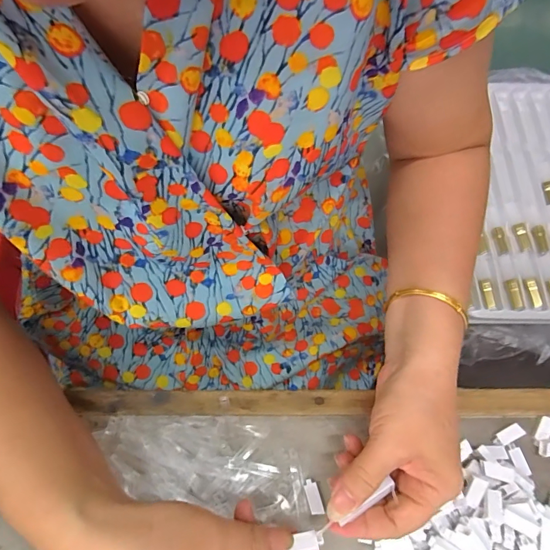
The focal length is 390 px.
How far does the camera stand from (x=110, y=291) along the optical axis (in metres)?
0.273

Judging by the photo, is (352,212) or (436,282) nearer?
(436,282)

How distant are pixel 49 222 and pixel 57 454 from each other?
138 millimetres

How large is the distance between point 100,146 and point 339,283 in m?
0.288

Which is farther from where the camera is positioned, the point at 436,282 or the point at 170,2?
the point at 436,282

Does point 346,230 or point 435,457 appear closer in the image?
point 435,457

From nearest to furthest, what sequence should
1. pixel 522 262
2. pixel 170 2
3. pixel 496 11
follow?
pixel 170 2 < pixel 496 11 < pixel 522 262

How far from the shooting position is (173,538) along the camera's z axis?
20.0 centimetres

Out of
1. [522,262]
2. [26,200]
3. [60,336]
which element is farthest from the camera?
[522,262]

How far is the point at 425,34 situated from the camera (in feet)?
0.679

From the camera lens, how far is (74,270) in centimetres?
25.5

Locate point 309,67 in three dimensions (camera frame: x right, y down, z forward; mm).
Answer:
(17, -102, 192)

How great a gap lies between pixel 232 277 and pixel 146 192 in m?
0.100

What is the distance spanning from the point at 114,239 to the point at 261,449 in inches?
7.67

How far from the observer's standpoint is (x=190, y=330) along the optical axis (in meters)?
0.368

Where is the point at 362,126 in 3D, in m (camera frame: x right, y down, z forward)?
(0.059, -0.101, 0.265)

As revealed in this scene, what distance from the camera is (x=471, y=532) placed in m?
0.265

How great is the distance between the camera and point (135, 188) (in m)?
0.214

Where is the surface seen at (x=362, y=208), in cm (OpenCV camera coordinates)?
(9.5, -7.2, 42.5)

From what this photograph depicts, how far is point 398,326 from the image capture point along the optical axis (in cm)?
28.9

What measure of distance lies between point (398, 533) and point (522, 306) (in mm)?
405

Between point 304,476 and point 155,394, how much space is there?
0.434ft

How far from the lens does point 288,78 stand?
19.3cm
